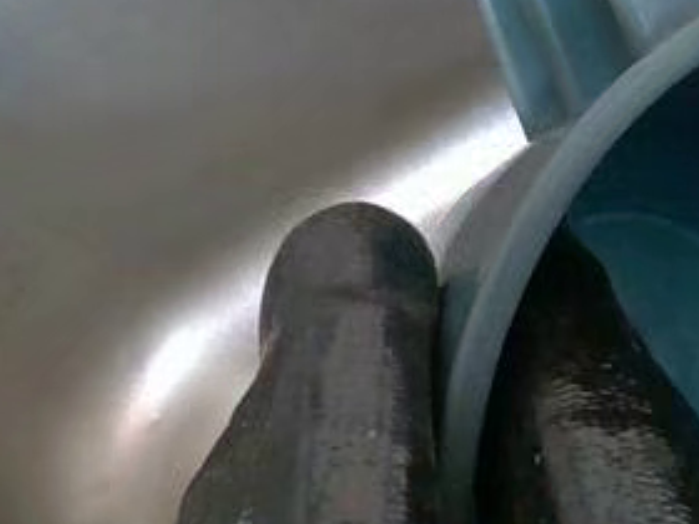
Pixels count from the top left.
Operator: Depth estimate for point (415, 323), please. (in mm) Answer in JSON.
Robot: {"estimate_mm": 67}
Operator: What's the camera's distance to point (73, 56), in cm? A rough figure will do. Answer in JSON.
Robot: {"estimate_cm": 24}
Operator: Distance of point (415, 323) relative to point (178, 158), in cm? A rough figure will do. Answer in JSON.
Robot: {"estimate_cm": 21}
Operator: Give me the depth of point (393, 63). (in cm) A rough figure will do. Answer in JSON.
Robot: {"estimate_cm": 27}
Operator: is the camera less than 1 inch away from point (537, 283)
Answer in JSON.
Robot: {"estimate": false}
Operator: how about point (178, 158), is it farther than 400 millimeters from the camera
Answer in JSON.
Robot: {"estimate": false}
